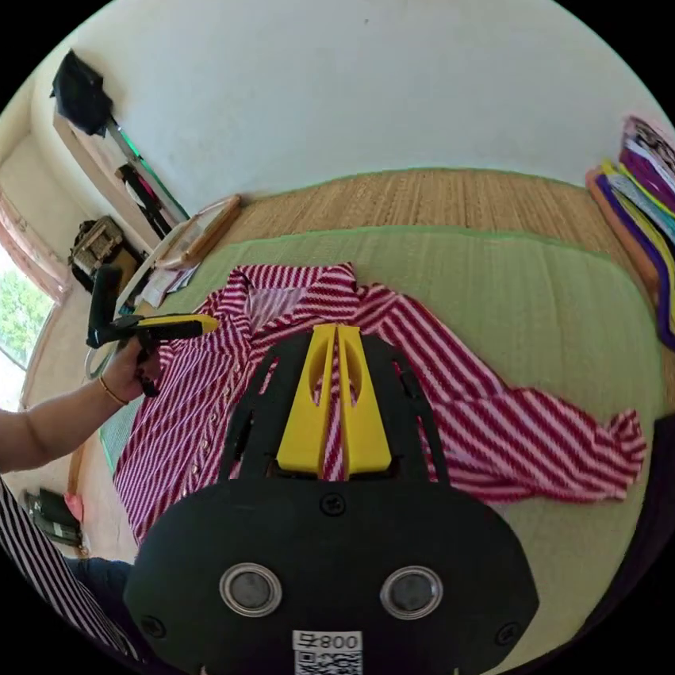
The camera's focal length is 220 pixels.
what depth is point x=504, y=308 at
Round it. around 17 cm
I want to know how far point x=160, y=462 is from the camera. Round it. around 22 cm
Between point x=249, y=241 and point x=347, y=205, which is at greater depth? point x=249, y=241
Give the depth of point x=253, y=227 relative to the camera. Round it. around 46 cm
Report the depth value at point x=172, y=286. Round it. around 48 cm
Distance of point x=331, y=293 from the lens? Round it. around 25 cm
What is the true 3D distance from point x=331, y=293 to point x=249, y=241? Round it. around 30 cm
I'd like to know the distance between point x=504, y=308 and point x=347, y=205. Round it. around 31 cm
